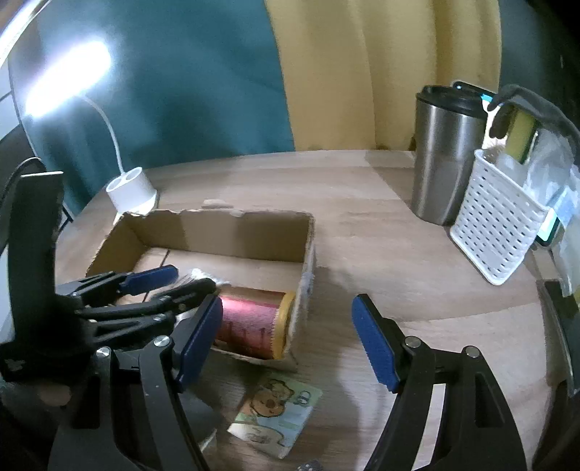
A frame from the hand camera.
What's the depth of the spot at pixel (135,316) in this frame in cm? Answer in JSON.
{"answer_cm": 10.0}

Given the spot at pixel (211,237) and the spot at pixel (386,381), return the one closer to the camera. Answer in JSON.
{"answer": "spot at pixel (386,381)"}

Work out whether the spot at pixel (262,190) or the spot at pixel (447,101) is the more distant one. Answer in JSON.
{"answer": "spot at pixel (262,190)"}

Tell me how far into the scene the spot at pixel (142,90) sits, measured from the camera. (Unit: cm) Answer in JSON.
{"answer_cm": 33.5}

distance the spot at pixel (134,275) and the spot at pixel (262,190)
(Unit: cm) Answer in JSON.
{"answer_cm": 24.6}

Please report the distance between the lens and the spot at pixel (134,275). (Unit: cm) Answer in JSON.
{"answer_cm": 16.0}

In three-dimensional space, how far apart are the spot at pixel (386,381) and the spot at pixel (142,90) in cm? Answer in JSON.
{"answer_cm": 58.7}

